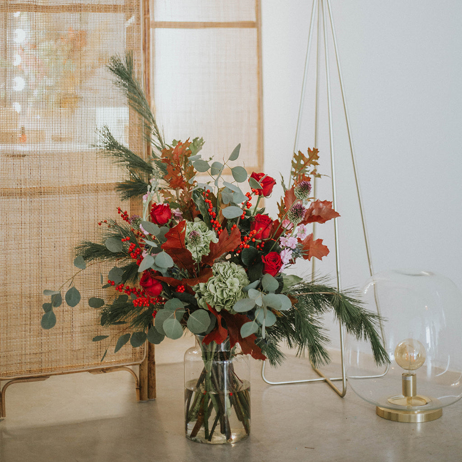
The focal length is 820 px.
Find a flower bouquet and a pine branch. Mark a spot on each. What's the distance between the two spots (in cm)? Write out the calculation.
Flower bouquet: at (213, 265), depth ≈ 161.7 cm
Pine branch: at (344, 314), depth ≈ 173.0 cm
Difference across the image ≈ 29.4 cm
Depth difference = 173.0 - 161.7 = 11.3 cm
Straight-line distance = √(difference across the image² + depth difference²) = √(29.4² + 11.3²) = 31.5 cm
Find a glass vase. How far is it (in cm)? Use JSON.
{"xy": [216, 393], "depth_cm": 173.7}
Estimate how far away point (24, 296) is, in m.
2.026
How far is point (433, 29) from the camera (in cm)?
234.5
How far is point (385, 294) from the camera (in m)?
1.946
